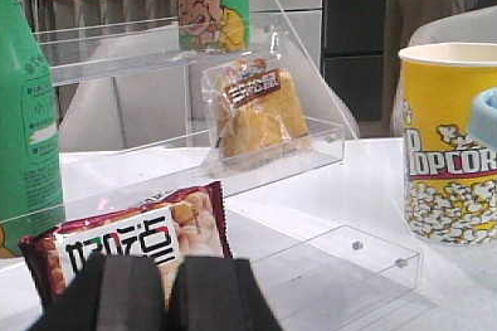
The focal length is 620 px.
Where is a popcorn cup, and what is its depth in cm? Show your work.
Pixel: (452, 200)
Edge pixels: (471, 43), (471, 243)
Apparent size = 243 - 43 = 200 px
Actual size ≈ 19.5 cm
Depth = focal length × actual size / apparent size = 620 × 19.5 / 200 = 60.5 cm
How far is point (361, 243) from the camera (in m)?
0.599
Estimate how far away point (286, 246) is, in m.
0.604
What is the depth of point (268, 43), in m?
0.559
